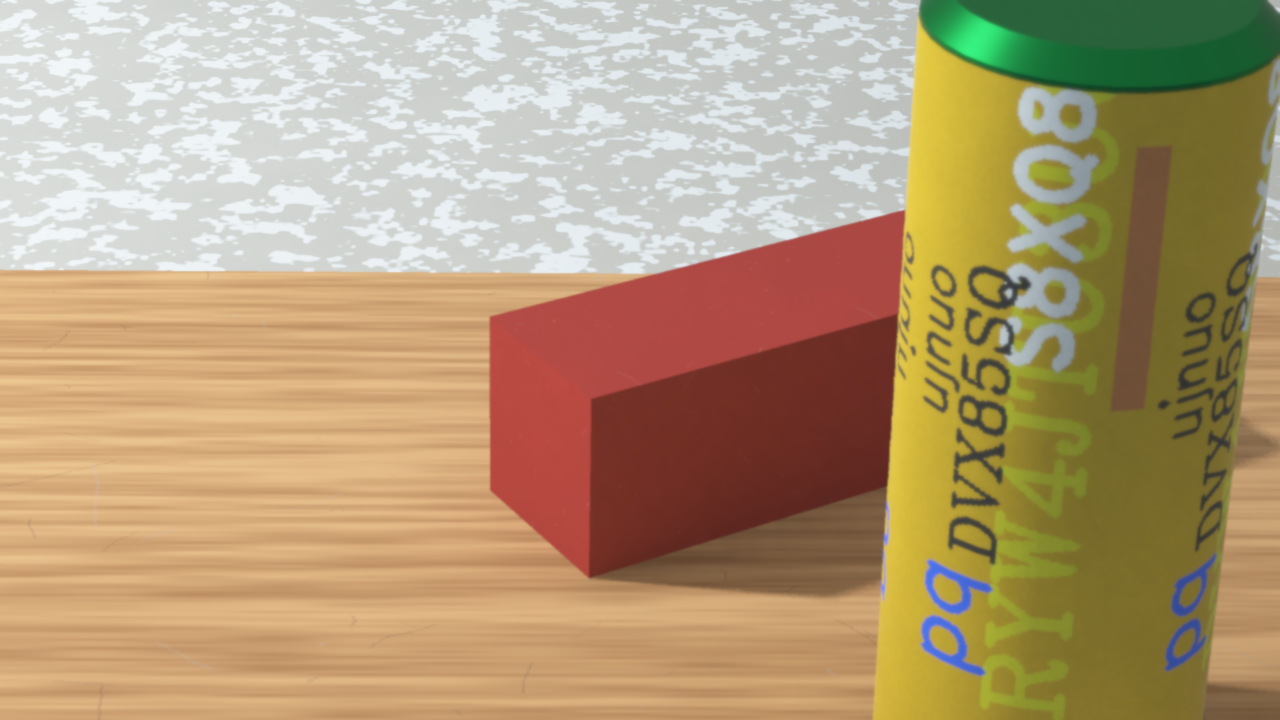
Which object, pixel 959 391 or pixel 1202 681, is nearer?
pixel 959 391

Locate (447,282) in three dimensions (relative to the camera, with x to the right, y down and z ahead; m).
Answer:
(-0.041, -0.017, 0.664)

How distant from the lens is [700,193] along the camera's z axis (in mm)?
707

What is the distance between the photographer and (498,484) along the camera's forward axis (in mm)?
583

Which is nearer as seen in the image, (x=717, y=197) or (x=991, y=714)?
(x=991, y=714)

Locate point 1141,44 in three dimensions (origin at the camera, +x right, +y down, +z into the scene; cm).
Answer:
(7.0, -4.4, 43.3)

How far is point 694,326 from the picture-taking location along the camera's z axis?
56.7 centimetres

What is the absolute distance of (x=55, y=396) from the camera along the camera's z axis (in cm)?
61.6

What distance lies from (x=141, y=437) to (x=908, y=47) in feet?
0.869

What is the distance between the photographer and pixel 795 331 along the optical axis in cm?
56.6

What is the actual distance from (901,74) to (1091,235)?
1.101ft

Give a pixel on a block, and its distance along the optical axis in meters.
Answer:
(699,396), 0.556 meters

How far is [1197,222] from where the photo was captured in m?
0.443

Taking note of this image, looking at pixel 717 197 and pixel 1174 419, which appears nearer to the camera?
pixel 1174 419

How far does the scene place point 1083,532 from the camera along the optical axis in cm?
46.3

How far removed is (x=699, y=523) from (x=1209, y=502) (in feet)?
0.404

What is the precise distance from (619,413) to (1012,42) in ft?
0.446

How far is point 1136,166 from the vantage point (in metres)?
0.435
